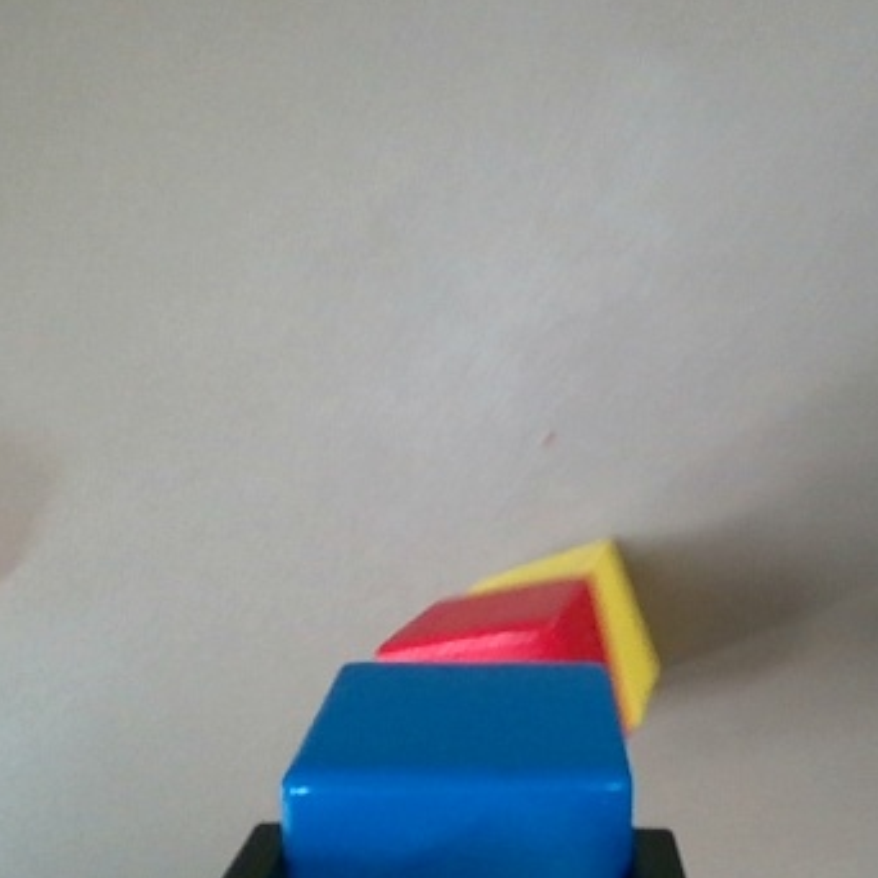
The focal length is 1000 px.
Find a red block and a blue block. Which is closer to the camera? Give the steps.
Red block: at (542, 622), depth ≈ 23.6 cm
Blue block: at (458, 794), depth ≈ 14.4 cm
Comparison: 14.4 < 23.6
Closer: blue block
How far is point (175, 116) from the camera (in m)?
0.335
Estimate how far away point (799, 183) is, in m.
0.294
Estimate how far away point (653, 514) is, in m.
0.324
